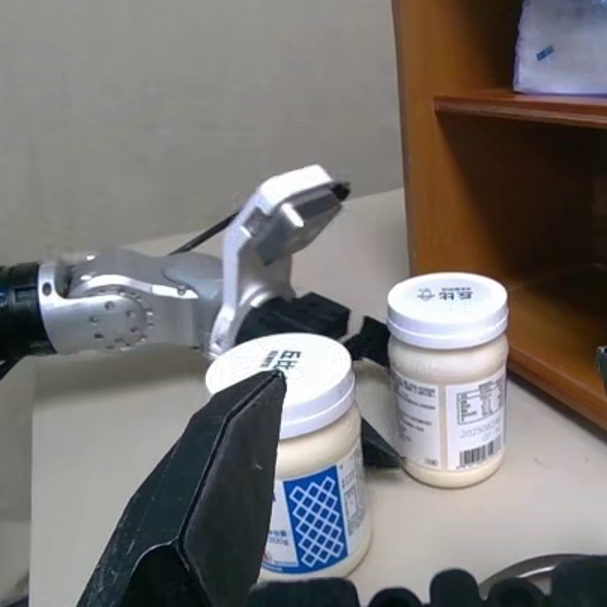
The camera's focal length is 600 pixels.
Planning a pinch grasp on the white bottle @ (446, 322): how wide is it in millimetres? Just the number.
51

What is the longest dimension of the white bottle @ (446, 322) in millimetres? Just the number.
97

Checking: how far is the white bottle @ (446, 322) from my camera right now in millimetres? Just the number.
242

